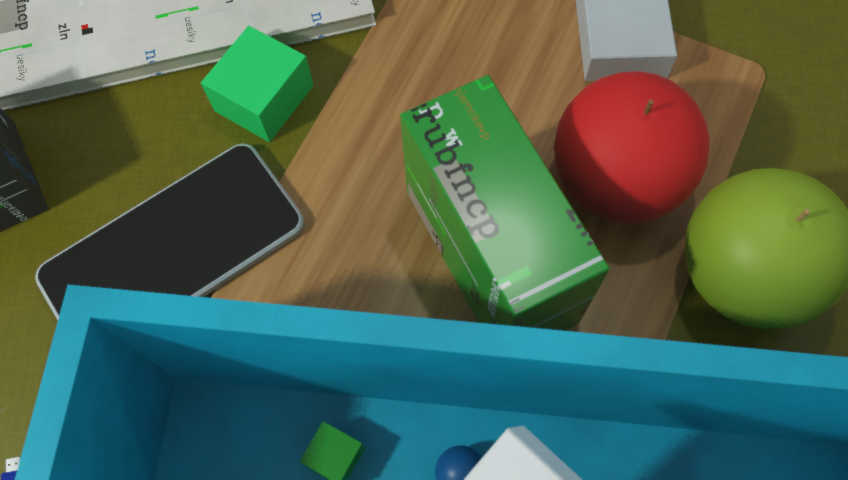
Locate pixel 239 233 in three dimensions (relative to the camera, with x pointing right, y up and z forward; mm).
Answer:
(-104, 4, 468)

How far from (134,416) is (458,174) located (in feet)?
0.624

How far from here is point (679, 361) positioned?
324 millimetres

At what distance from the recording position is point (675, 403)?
0.374 metres

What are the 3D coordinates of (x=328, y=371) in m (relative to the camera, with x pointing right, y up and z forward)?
(-0.044, -0.061, 0.386)

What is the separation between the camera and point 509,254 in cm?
37.2

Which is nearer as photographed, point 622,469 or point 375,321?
point 375,321

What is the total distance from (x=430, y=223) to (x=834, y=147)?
9.73 inches

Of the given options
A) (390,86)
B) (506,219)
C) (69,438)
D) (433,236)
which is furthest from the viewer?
(390,86)

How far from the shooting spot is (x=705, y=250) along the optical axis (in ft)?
1.349

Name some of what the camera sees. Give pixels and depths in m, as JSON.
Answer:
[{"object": "block", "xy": [332, 453], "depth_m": 0.408}, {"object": "plug", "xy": [11, 468], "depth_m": 0.429}]

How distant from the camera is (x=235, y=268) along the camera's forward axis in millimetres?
461

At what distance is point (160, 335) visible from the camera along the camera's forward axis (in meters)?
0.352

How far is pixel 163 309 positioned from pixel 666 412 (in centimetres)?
23.5

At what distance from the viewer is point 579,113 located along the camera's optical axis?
0.431 m

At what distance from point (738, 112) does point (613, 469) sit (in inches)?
9.00

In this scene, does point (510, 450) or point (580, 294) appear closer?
point (510, 450)

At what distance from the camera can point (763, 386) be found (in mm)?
328
